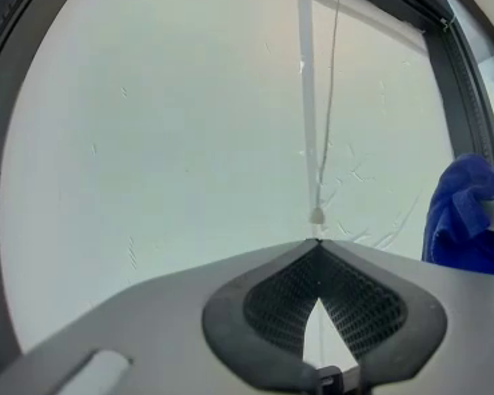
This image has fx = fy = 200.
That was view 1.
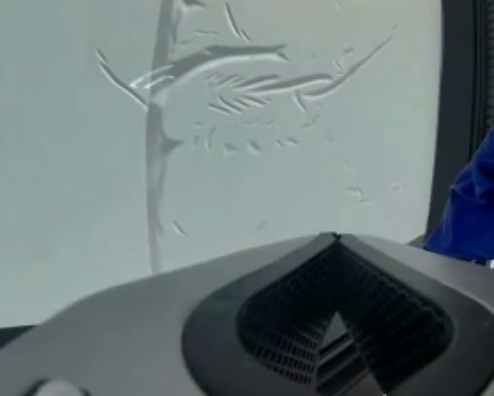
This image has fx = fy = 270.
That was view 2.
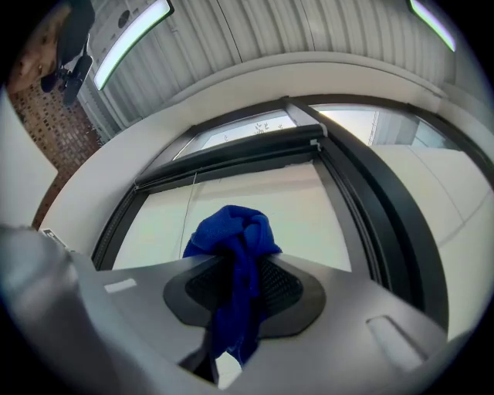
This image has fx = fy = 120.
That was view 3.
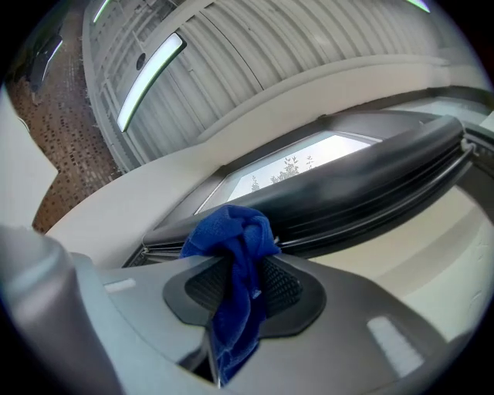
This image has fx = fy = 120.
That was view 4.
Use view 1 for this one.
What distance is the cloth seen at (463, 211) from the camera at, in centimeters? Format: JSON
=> {"estimate_cm": 9.8}
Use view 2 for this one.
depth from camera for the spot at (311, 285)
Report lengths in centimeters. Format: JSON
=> {"estimate_cm": 9.9}
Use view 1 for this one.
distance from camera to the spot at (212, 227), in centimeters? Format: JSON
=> {"estimate_cm": 23.2}
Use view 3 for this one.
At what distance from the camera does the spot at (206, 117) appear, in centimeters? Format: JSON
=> {"estimate_cm": 102.6}
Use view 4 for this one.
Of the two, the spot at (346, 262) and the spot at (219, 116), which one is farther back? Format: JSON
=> {"estimate": "spot at (219, 116)"}
